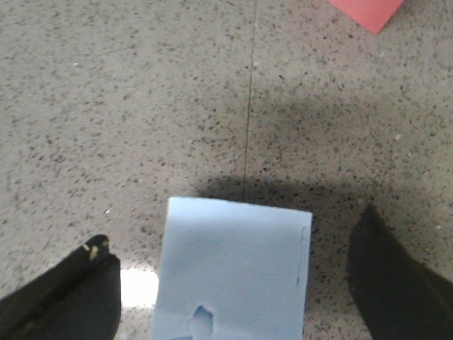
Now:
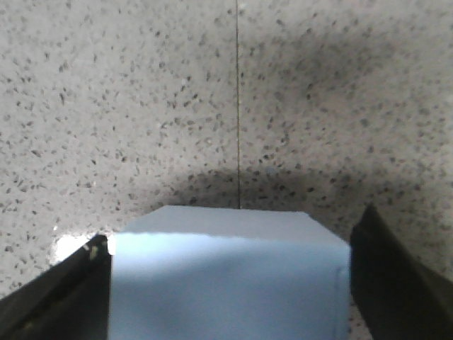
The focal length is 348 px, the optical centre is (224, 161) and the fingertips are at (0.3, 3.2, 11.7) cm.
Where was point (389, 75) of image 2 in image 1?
[355, 118]
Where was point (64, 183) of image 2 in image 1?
[119, 178]
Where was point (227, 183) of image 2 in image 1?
[236, 186]
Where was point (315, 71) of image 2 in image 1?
[303, 112]
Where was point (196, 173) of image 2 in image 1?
[214, 177]
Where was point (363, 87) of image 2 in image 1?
[336, 125]
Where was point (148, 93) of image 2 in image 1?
[185, 118]
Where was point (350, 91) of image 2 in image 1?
[326, 127]
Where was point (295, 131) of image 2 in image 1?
[286, 152]
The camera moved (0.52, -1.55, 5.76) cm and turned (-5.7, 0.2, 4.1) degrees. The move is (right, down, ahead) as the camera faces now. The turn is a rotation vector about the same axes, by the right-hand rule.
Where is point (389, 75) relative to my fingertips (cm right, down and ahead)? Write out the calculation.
In image 1: (355, 118)
Lens distortion: small
Corrected for the turn = (355, 118) rotated by (5.7, -0.2, -4.1) degrees = (351, 73)
Shift in x = 351 - 389 = -38 px
Pixels from centre = 351 - 224 = 127 px
Depth = (focal length × move right - pixels from centre × move ahead) / shift = (348 × 0.52 - 127 × 5.76) / (-38) = (180.96 - 731.52) / (-38) = -550.56 / (-38) = 14.5 cm
Right of the camera = (x - centre x) × depth / focal length = (389 - 224) × 14.5 / 348 = 6.9 cm
Down from the camera = (y - centre y) × depth / focal length = (75 - 161) × 14.5 / 348 = -3.6 cm
Offset = (right, down, depth) - fingertips = (6.9, -3.6, 14.5) - (0.3, 3.2, 11.7) = (6.6, -6.8, 2.8) cm
Between the fingers? no
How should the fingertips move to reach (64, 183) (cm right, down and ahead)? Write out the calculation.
In image 1: (119, 178)
Lens distortion: small
Corrected for the turn = (119, 178) rotated by (5.7, -0.2, -4.1) degrees = (118, 151)
Shift in x = 118 - 64 = 54 px
Pixels from centre = 118 - 224 = -106 px
Depth = (focal length × move right - pixels from centre × move ahead) / shift = (348 × 0.52 - (-106) × 5.76) / 54 = (180.96 - (-610.56)) / 54 = 791.52 / 54 = 14.7 cm
Right of the camera = (x - centre x) × depth / focal length = (64 - 224) × 14.7 / 348 = -6.8 cm
Down from the camera = (y - centre y) × depth / focal length = (183 - 161) × 14.7 / 348 = 0.9 cm
Offset = (right, down, depth) - fingertips = (-6.8, 0.9, 14.7) - (0.3, 3.2, 11.7) = (-7.1, -2.3, 3.0) cm
Between the fingers? no
